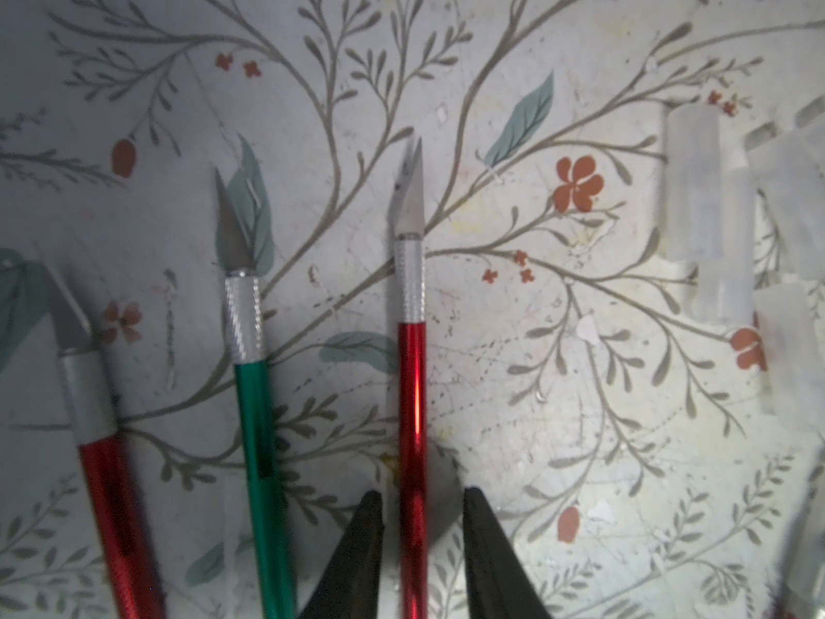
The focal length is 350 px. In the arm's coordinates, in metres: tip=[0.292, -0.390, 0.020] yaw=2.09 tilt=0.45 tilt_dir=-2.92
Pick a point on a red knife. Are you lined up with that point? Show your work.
Red knife: pixel (414, 408)
Going straight down, the gripper lands at: (420, 505)
Offset right in the picture ≈ -0.002 m
Offset up in the picture ≈ 0.027 m
Picture right, in the arm's axes = (cos(yaw), sin(yaw)) = (cos(2.09), sin(2.09)) = (-0.496, 0.868)
Picture up, in the arm's axes = (-sin(yaw), cos(yaw)) = (-0.868, -0.496)
Move = offset right × picture right + offset up × picture up = -0.002 × (-0.496, 0.868) + 0.027 × (-0.868, -0.496) = (-0.022, -0.015) m
New position = tip + move = (0.292, -0.390) + (-0.022, -0.015) = (0.270, -0.405) m
Length of the move = √((-0.022)² + (-0.015)²) = 0.027 m
Lined up (within 0.02 m)? 0.027 ≥ 0.02, so no
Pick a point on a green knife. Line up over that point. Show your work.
Green knife: pixel (254, 408)
Going straight down, the gripper lands at: (420, 505)
Offset right in the picture ≈ -0.041 m
Offset up in the picture ≈ 0.028 m
Picture right, in the arm's axes = (cos(yaw), sin(yaw)) = (cos(2.09), sin(2.09)) = (-0.496, 0.868)
Picture up, in the arm's axes = (-sin(yaw), cos(yaw)) = (-0.868, -0.496)
Move = offset right × picture right + offset up × picture up = -0.041 × (-0.496, 0.868) + 0.028 × (-0.868, -0.496) = (-0.004, -0.049) m
New position = tip + move = (0.292, -0.390) + (-0.004, -0.049) = (0.288, -0.439) m
Length of the move = √((-0.004)² + (-0.049)²) = 0.049 m
Lined up already (within 0.02 m)? 0.049 ≥ 0.02, so no
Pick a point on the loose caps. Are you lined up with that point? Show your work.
Loose caps: pixel (692, 181)
Going straight down, the gripper lands at: (420, 505)
Offset right in the picture ≈ 0.078 m
Offset up in the picture ≈ 0.084 m
Picture right, in the arm's axes = (cos(yaw), sin(yaw)) = (cos(2.09), sin(2.09)) = (-0.496, 0.868)
Picture up, in the arm's axes = (-sin(yaw), cos(yaw)) = (-0.868, -0.496)
Move = offset right × picture right + offset up × picture up = 0.078 × (-0.496, 0.868) + 0.084 × (-0.868, -0.496) = (-0.112, 0.026) m
New position = tip + move = (0.292, -0.390) + (-0.112, 0.026) = (0.180, -0.364) m
Length of the move = √((-0.112)² + 0.026²) = 0.115 m
Lined up (within 0.02 m)? 0.115 ≥ 0.02, so no
